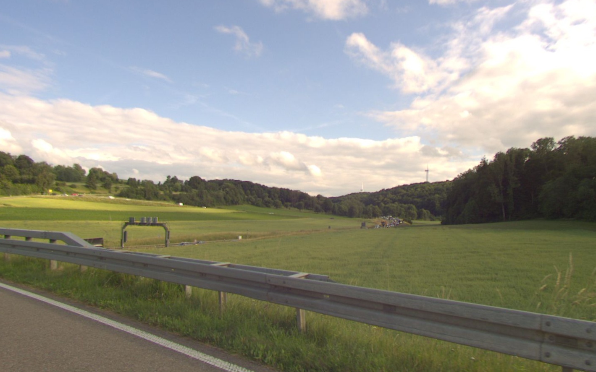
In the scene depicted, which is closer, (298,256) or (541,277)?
(541,277)

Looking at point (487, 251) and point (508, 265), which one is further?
point (487, 251)

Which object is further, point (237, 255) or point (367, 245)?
point (367, 245)

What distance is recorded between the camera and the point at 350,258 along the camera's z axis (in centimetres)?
5444

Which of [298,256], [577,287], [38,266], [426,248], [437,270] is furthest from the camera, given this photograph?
[426,248]

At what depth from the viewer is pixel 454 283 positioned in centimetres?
3906

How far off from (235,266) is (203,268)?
17.9 ft

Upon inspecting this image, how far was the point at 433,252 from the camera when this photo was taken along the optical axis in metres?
65.3

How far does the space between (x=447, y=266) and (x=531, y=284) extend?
12491 mm

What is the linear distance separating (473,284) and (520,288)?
366 cm

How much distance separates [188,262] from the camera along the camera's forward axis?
186 feet

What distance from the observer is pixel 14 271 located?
8996 mm

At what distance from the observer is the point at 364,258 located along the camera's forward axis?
56684 mm

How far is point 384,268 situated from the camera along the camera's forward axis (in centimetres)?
4648

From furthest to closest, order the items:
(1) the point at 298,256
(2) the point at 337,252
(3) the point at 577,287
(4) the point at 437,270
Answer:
(2) the point at 337,252
(1) the point at 298,256
(4) the point at 437,270
(3) the point at 577,287

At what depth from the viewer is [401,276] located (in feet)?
136

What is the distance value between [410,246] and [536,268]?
97.5 ft

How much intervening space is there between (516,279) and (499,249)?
1192 inches

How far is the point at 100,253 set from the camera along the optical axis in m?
6.64

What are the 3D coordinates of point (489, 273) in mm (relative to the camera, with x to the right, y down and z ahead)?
(20266, 9007, 43657)

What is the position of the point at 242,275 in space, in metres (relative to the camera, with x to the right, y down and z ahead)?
(-5.53, 8.82, 42.06)

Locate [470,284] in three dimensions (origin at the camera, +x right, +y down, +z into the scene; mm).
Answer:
(15288, 8454, 36572)

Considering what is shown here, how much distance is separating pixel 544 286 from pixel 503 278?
4.57 meters
